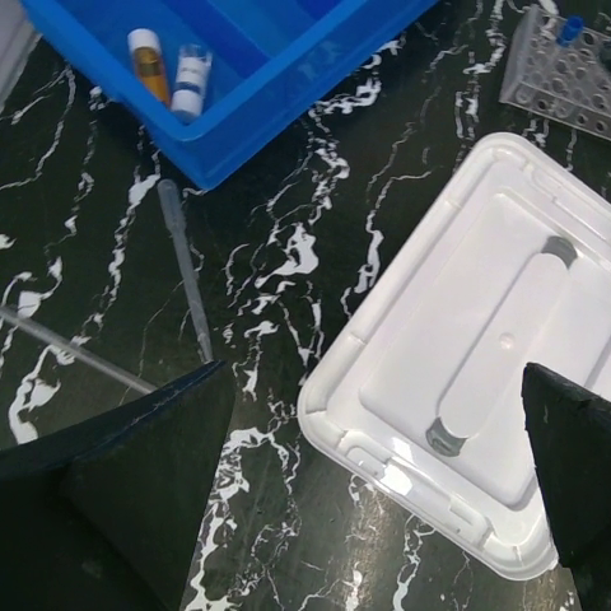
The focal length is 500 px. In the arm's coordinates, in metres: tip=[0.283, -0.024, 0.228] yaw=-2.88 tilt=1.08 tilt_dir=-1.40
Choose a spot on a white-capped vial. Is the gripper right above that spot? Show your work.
White-capped vial: pixel (191, 79)
Spot straight below the gripper: (323, 396)
Offset right in the image: about -0.106 m
Offset up in the image: about 0.224 m
Image right, in the arm's axes = (cos(yaw), sin(yaw)) = (cos(-2.88), sin(-2.88)) = (-0.966, -0.259)
Image up, in the arm's axes = (-sin(yaw), cos(yaw)) = (0.259, -0.966)
Move = offset right * image right + offset up * image up = -0.106 * (-0.966, -0.259) + 0.224 * (0.259, -0.966) = (0.160, -0.189) m
Target = tip + move = (0.283, -0.024) + (0.160, -0.189) = (0.443, -0.213) m
Length of the move = sqrt(0.160^2 + (-0.189)^2) = 0.248 m
Lined up (within 0.02 m)? 0.248 >= 0.02, so no
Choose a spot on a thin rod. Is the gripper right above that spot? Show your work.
Thin rod: pixel (51, 339)
Spot straight below the gripper: (323, 396)
Offset right in the image: about -0.184 m
Offset up in the image: about 0.035 m
Image right, in the arm's axes = (cos(yaw), sin(yaw)) = (cos(-2.88), sin(-2.88)) = (-0.966, -0.259)
Image up, in the arm's axes = (-sin(yaw), cos(yaw)) = (0.259, -0.966)
Move = offset right * image right + offset up * image up = -0.184 * (-0.966, -0.259) + 0.035 * (0.259, -0.966) = (0.187, 0.014) m
Target = tip + move = (0.283, -0.024) + (0.187, 0.014) = (0.470, -0.010) m
Length of the move = sqrt(0.187^2 + 0.014^2) = 0.188 m
Lined up (within 0.02 m)? 0.188 >= 0.02, so no
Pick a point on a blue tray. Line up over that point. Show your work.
Blue tray: pixel (227, 77)
Spot straight below the gripper: (323, 396)
Offset right in the image: about -0.085 m
Offset up in the image: about 0.241 m
Image right, in the arm's axes = (cos(yaw), sin(yaw)) = (cos(-2.88), sin(-2.88)) = (-0.966, -0.259)
Image up, in the arm's axes = (-sin(yaw), cos(yaw)) = (0.259, -0.966)
Move = offset right * image right + offset up * image up = -0.085 * (-0.966, -0.259) + 0.241 * (0.259, -0.966) = (0.145, -0.211) m
Target = tip + move = (0.283, -0.024) + (0.145, -0.211) = (0.428, -0.235) m
Length of the move = sqrt(0.145^2 + (-0.211)^2) = 0.256 m
Already lined up (within 0.02 m)? 0.256 >= 0.02, so no
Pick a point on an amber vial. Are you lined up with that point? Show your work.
Amber vial: pixel (144, 64)
Spot straight below the gripper: (323, 396)
Offset right in the image: about -0.142 m
Offset up in the image: about 0.238 m
Image right, in the arm's axes = (cos(yaw), sin(yaw)) = (cos(-2.88), sin(-2.88)) = (-0.966, -0.259)
Image up, in the arm's axes = (-sin(yaw), cos(yaw)) = (0.259, -0.966)
Move = offset right * image right + offset up * image up = -0.142 * (-0.966, -0.259) + 0.238 * (0.259, -0.966) = (0.199, -0.193) m
Target = tip + move = (0.283, -0.024) + (0.199, -0.193) = (0.482, -0.217) m
Length of the move = sqrt(0.199^2 + (-0.193)^2) = 0.277 m
Lined up (within 0.02 m)? 0.277 >= 0.02, so no
